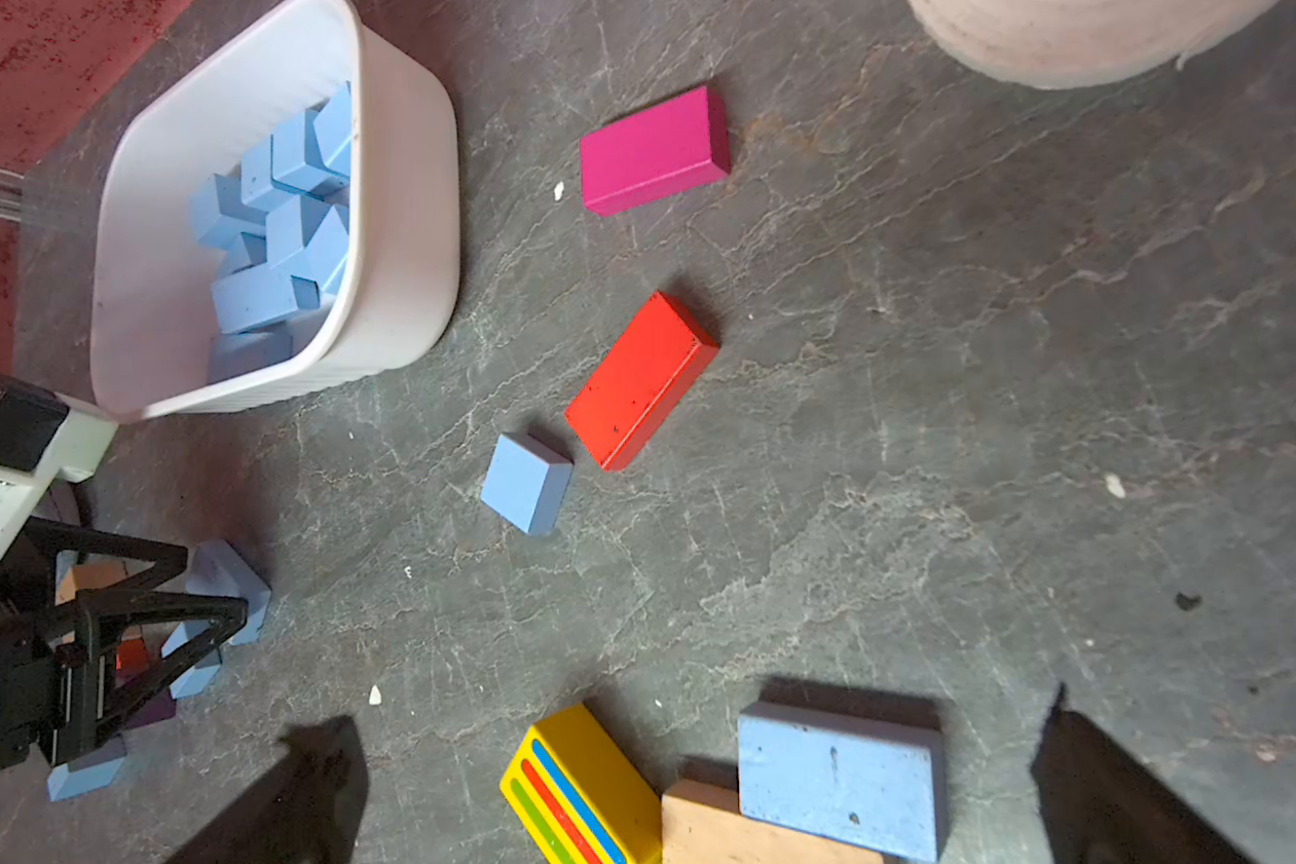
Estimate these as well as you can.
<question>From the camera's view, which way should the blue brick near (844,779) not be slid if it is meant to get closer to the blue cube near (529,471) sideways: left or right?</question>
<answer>right</answer>
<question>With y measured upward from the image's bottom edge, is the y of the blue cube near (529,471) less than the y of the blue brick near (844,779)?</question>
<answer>no</answer>
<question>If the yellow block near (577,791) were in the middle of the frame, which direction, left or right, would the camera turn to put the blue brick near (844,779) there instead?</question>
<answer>right</answer>
